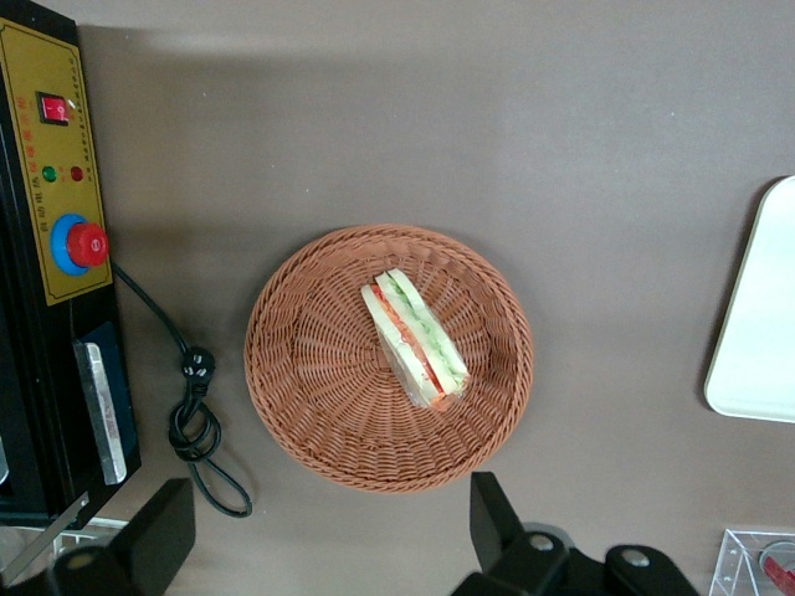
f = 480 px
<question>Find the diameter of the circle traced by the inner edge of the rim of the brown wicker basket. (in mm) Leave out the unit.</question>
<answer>274</answer>
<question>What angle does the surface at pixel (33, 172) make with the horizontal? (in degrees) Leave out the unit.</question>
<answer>86</answer>
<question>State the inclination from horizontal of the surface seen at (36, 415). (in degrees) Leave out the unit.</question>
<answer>67</answer>
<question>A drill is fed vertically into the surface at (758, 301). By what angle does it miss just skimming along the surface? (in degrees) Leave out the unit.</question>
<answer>89</answer>
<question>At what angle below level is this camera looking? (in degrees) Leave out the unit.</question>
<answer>76</answer>
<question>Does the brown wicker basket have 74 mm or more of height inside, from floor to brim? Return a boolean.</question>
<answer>false</answer>
